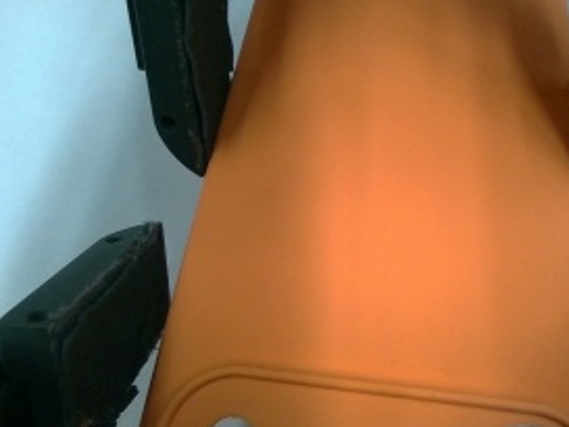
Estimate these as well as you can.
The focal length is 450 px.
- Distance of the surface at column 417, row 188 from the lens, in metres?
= 0.073
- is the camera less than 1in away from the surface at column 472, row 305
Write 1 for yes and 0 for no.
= 0
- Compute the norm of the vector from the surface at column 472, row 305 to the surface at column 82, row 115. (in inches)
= 6.2
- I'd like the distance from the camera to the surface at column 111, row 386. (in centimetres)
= 6.8
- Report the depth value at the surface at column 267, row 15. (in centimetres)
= 9.7
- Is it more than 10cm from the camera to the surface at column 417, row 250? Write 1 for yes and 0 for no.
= 0
